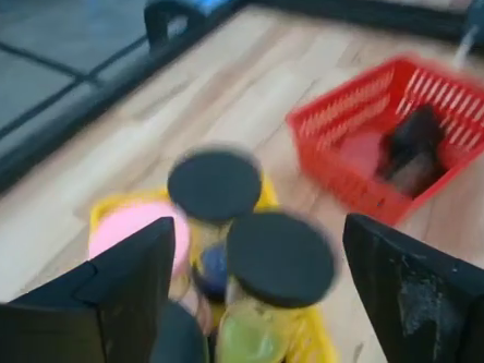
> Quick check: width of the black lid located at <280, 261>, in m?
0.042
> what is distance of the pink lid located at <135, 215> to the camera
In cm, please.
15.7
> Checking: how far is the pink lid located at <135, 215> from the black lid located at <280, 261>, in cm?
6.7
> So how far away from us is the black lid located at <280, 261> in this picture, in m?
0.135
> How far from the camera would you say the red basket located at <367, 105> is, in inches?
12.9
